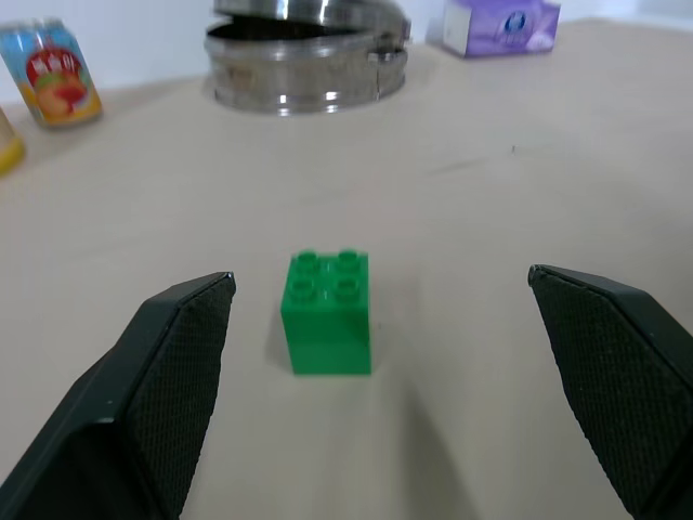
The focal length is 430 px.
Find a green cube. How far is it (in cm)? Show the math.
Pixel: (326, 293)
Opposite edges: (324, 256), (327, 374)
Size in pixels = sqrt((327 - 324)**2 + (374 - 256)**2) = 118 px
Actual size ~ 4.7 cm
Depth = focal length * actual size / size in pixels = 430 * 4.7 / 118 = 17.1 cm
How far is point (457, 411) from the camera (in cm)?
15.5
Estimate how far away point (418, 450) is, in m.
0.145
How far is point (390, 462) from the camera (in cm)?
14.2
